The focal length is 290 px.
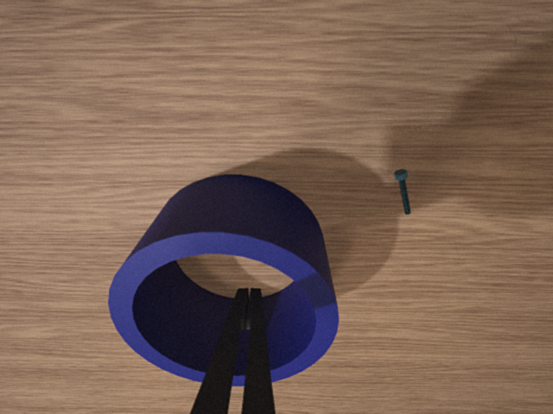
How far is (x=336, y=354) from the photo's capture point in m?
0.21

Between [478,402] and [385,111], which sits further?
[478,402]

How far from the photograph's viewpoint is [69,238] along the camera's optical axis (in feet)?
0.52

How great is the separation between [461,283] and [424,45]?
5.30 inches

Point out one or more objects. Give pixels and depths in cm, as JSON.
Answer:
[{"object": "bolt", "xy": [400, 178], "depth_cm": 13.0}]

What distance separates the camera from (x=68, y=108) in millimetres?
123

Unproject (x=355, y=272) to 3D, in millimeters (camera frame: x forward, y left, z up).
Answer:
(167, -46, -39)

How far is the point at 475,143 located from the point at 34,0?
0.18 meters

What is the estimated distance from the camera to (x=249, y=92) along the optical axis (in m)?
0.12

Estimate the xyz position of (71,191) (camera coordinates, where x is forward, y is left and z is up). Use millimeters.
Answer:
(144, 103, 8)

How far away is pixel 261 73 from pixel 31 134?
0.352 ft

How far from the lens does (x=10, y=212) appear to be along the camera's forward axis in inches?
5.93

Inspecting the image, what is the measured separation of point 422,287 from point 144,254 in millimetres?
155

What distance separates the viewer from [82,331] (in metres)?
0.20

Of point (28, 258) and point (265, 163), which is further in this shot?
point (28, 258)

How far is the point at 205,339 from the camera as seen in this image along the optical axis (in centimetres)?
15.1

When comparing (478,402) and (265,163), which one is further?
(478,402)

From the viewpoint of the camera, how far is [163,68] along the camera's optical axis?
0.11 metres
